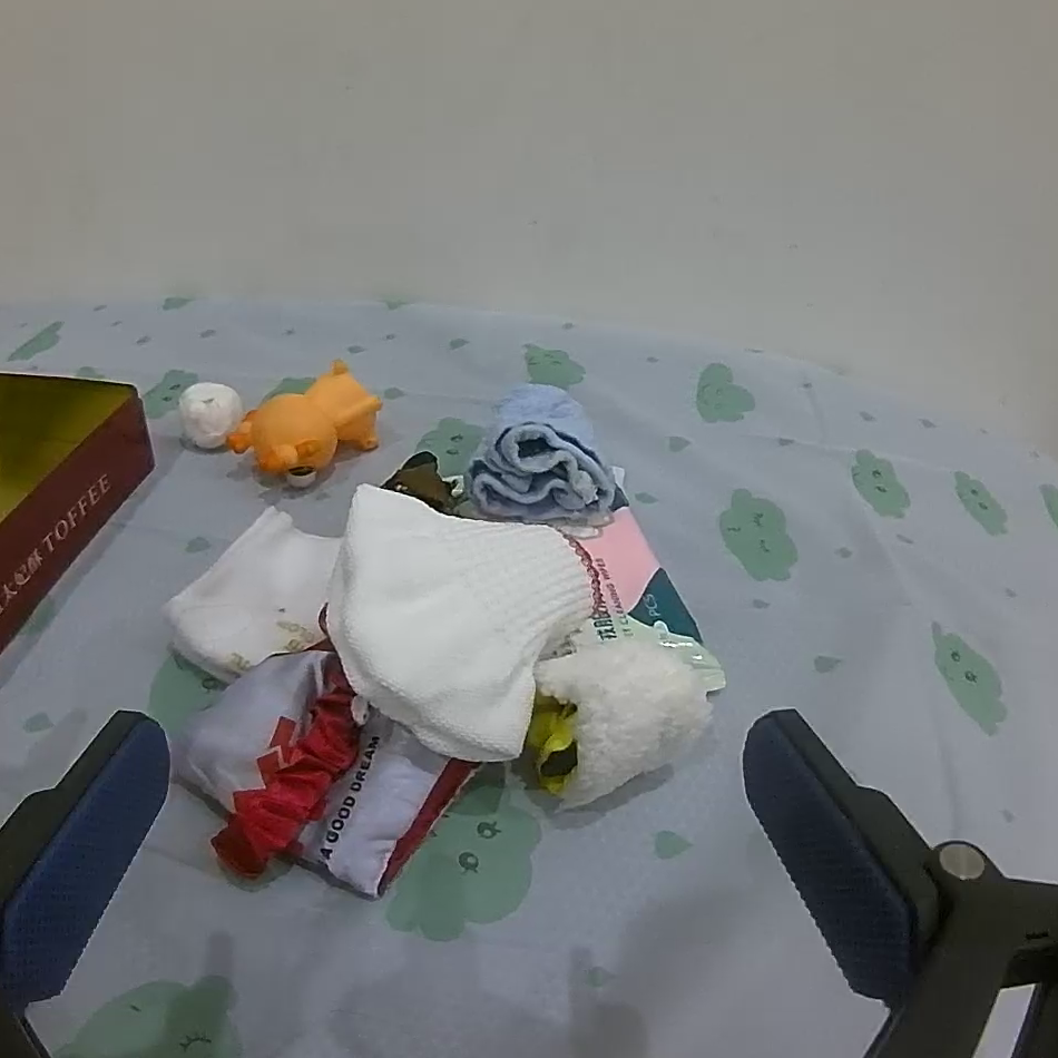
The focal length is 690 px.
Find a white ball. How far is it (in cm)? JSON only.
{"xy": [208, 413], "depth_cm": 38.5}
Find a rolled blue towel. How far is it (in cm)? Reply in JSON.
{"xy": [540, 463], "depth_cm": 28.7}
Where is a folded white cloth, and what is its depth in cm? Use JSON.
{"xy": [251, 597], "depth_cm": 27.6}
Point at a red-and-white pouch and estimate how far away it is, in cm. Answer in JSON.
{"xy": [340, 786], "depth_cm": 21.0}
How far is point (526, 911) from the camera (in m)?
0.195
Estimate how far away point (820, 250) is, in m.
0.443
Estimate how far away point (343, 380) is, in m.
0.379
